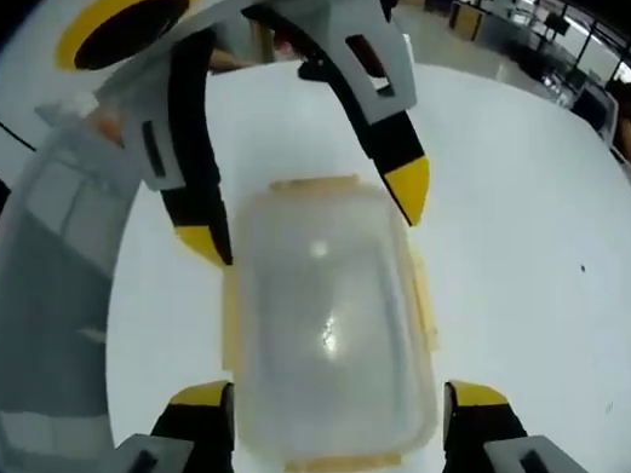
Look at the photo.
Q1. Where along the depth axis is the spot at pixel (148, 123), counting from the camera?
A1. The spot at pixel (148, 123) has a depth from the camera of 7.8 centimeters.

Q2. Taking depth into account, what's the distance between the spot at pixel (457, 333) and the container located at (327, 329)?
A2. A straight line from the spot at pixel (457, 333) to the container located at (327, 329) would be 11.2 centimeters long.

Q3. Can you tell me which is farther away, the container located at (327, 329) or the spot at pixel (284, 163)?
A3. Between the spot at pixel (284, 163) and the container located at (327, 329), the one that lies farther from the camera is the spot at pixel (284, 163).

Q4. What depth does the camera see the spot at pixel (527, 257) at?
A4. Seen from the camera, the spot at pixel (527, 257) lies at a depth of 21.3 centimeters.

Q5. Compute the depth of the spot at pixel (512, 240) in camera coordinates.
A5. Measured from the camera, the spot at pixel (512, 240) is 22.3 centimeters away.

